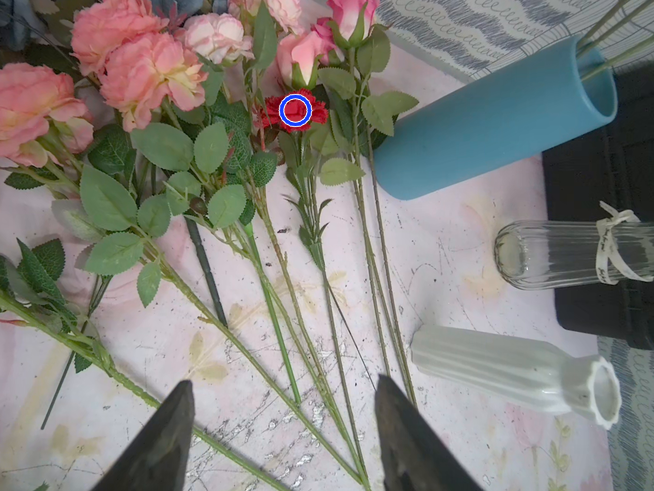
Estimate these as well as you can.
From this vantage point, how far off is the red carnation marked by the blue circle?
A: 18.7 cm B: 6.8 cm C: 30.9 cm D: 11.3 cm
C
